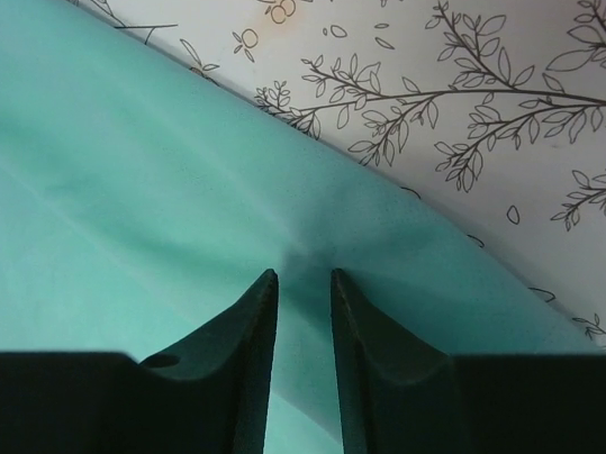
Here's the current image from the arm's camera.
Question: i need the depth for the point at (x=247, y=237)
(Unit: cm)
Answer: Maybe 15.5 centimetres.

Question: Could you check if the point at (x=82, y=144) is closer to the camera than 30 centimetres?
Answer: yes

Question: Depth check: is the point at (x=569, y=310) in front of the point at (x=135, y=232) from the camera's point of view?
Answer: yes

